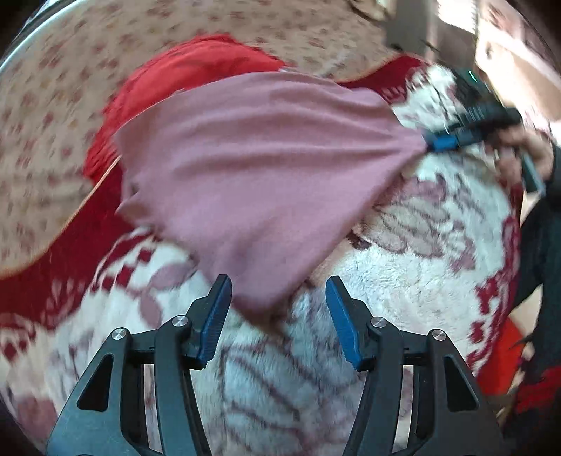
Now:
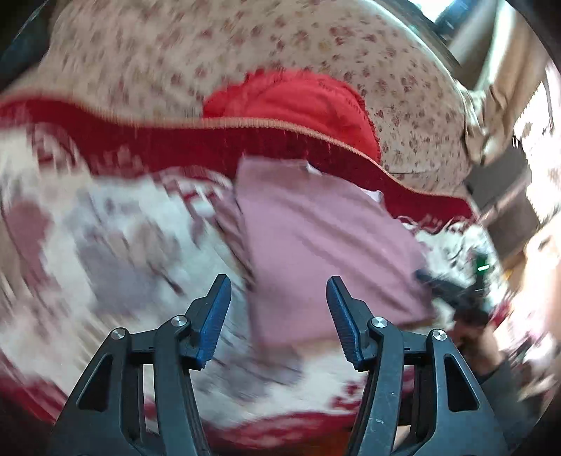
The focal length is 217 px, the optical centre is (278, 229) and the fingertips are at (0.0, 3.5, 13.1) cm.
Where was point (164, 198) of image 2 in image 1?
[104, 300]
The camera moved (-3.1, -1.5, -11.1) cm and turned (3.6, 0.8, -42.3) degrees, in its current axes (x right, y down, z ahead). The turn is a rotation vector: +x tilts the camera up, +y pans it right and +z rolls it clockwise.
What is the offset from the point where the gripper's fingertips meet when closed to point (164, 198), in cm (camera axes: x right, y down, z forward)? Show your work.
Match in image 1: (104, 300)
Lens distortion: too large to triangulate
Estimated depth ≈ 27.1 cm
Right of the camera ≈ -15.9 cm
Down from the camera ≈ -4.5 cm
From the fingertips = (right, down, depth) - fingertips = (-15.9, -4.5, 27.1) - (0.0, 3.5, 13.1) = (-15.9, -8.0, 14.0) cm
Between the fingers? no
